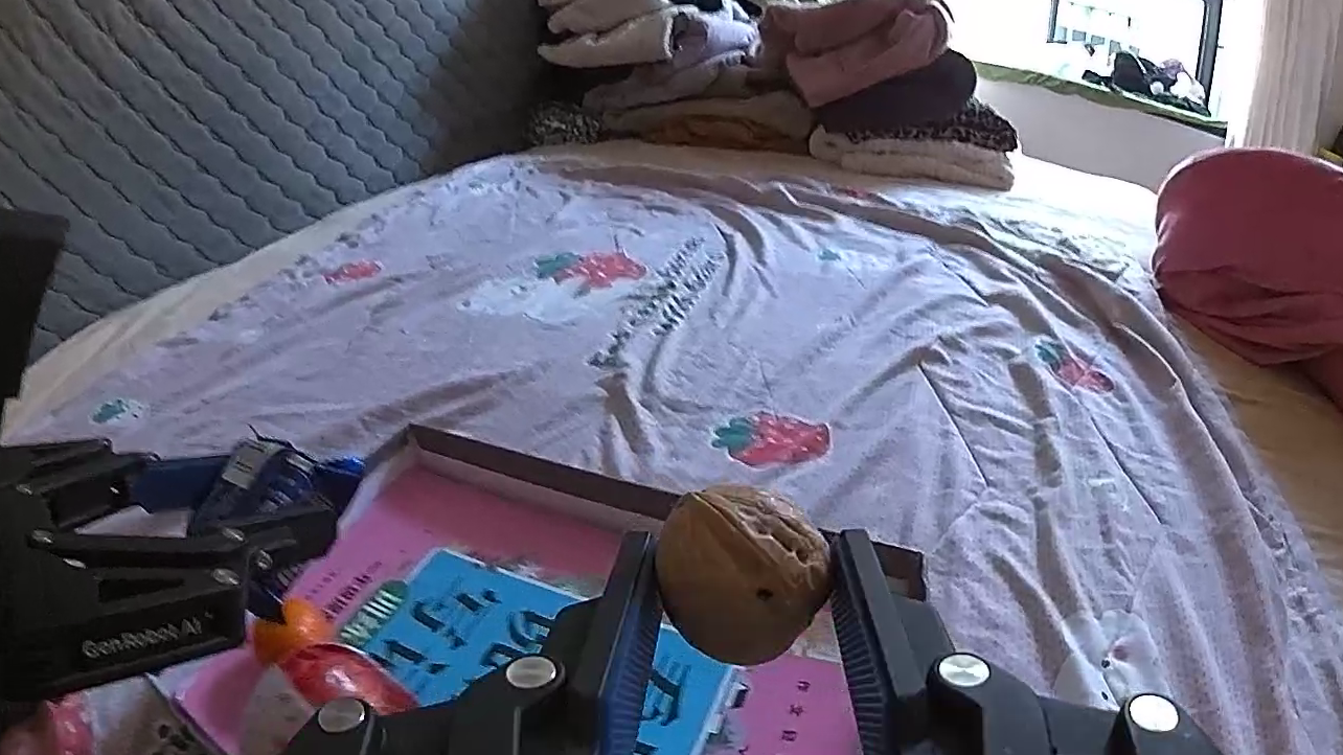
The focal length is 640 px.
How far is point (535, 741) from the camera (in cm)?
6.4
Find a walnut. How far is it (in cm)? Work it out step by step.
Pixel: (743, 571)
Opposite edges: (662, 527), (813, 619)
Apparent span = sqrt((813 - 662)^2 + (619 - 527)^2) = 177 px
True span ≈ 3.0 cm
Depth = focal length * true span / apparent span = 640 * 3.0 / 177 = 10.8 cm
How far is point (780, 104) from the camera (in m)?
1.158
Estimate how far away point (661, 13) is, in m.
1.100
